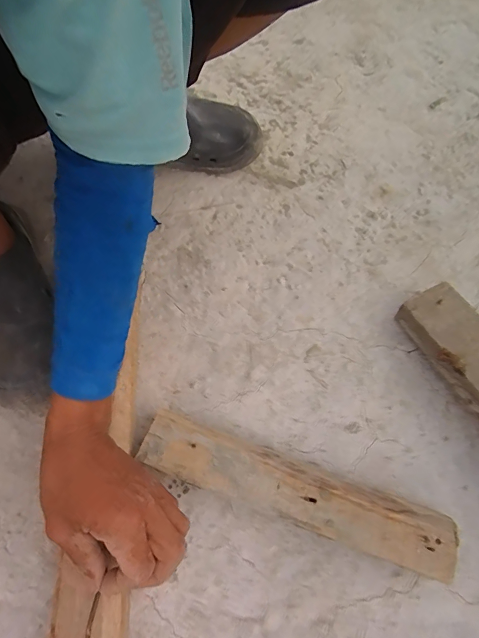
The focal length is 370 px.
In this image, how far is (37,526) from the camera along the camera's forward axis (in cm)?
36.1

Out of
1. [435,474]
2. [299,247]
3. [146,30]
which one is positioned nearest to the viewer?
[146,30]

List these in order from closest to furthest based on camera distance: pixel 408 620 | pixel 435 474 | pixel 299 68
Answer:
pixel 408 620 < pixel 435 474 < pixel 299 68

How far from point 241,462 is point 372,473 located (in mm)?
142

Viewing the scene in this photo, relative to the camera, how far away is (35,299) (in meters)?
0.396

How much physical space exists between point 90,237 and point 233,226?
24.9 centimetres

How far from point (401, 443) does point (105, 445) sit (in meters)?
0.302

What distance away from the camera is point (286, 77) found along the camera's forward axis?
60.5 centimetres

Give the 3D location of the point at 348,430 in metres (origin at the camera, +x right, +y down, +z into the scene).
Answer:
(0.119, 0.121, 0.403)

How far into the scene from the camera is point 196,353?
43.3cm

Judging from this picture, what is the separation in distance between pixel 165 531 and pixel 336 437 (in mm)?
200

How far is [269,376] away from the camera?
42.2 centimetres

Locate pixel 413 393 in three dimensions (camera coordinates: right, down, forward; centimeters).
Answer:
(19.8, 8.5, 42.3)

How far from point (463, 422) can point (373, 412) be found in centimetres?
10.0

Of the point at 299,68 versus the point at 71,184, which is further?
the point at 299,68

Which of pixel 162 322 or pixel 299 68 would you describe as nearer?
pixel 162 322

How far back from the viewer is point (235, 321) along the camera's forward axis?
44.9 cm

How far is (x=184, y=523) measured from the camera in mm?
315

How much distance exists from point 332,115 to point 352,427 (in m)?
0.476

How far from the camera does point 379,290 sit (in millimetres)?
471

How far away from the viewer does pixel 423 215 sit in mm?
513

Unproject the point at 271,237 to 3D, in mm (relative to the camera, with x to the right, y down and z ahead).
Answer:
(42, -110, 498)

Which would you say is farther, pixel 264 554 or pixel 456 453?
pixel 456 453
